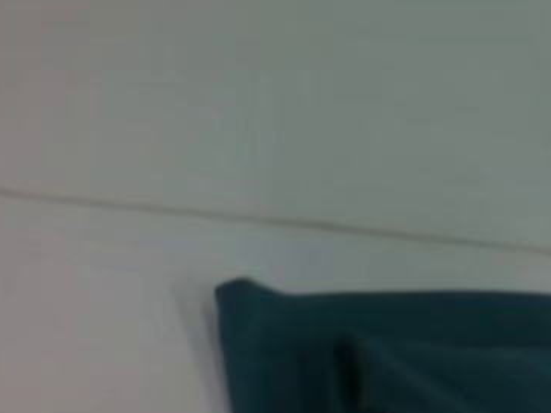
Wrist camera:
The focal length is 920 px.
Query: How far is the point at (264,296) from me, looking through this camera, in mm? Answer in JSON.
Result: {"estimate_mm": 329}
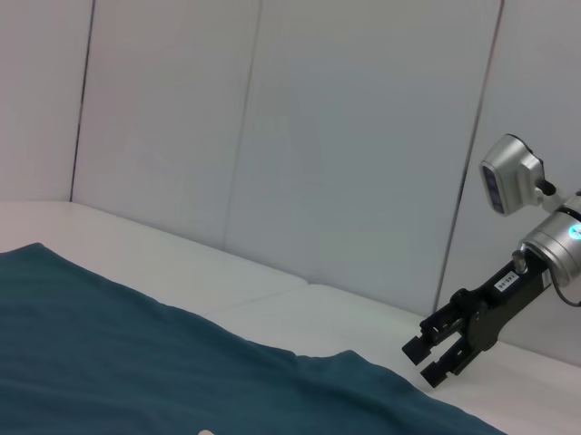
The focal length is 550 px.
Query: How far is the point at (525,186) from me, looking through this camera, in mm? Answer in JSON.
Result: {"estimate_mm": 552}
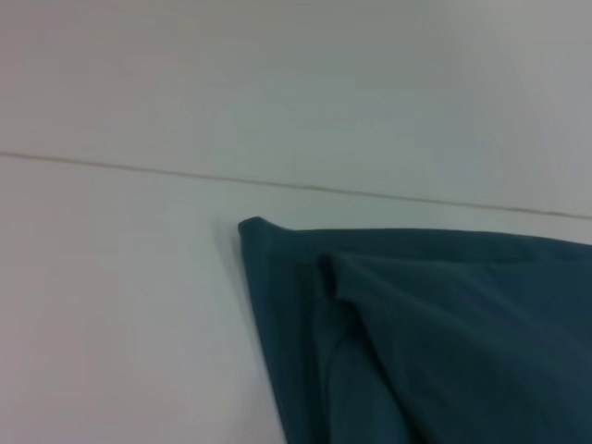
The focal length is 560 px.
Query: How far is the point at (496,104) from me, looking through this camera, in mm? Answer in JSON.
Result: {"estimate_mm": 468}
